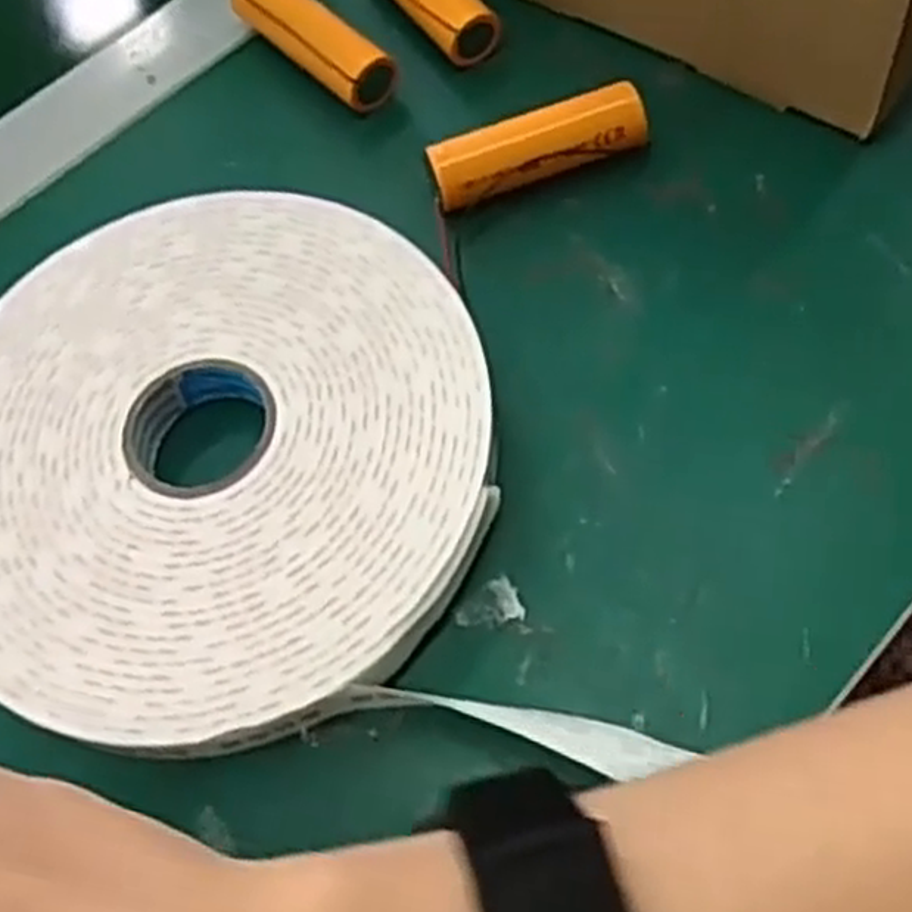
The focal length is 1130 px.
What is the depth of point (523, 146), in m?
0.360
